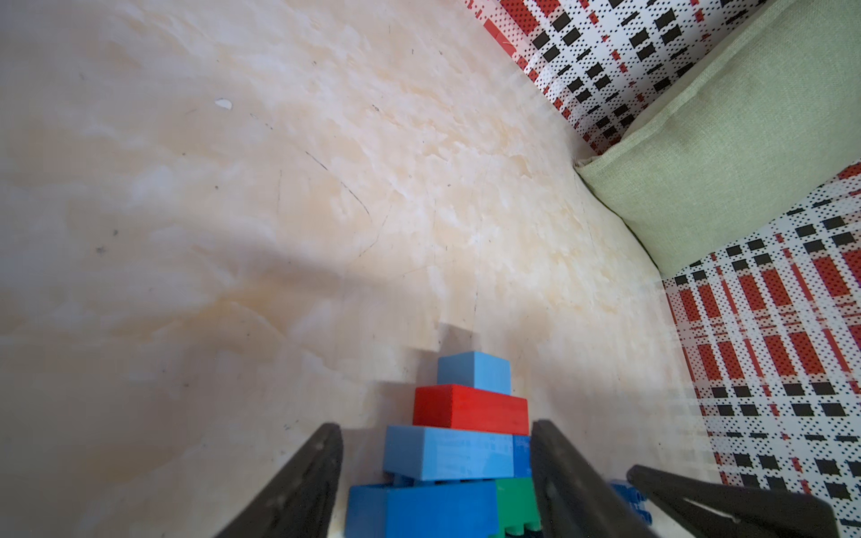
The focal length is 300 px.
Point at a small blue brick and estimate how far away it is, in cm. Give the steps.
Position in the image: (473, 368)
Edges: (437, 364), (511, 376)
Span in the image = √((511 − 437)² + (376 − 364)²) = 75 px
Actual span ≈ 4.5 cm
Depth = focal length × actual span / span in the image = 300 × 4.5 / 75 = 18.0 cm
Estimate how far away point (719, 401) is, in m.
0.60
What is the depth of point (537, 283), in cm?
29.9
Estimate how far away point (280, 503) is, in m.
0.06
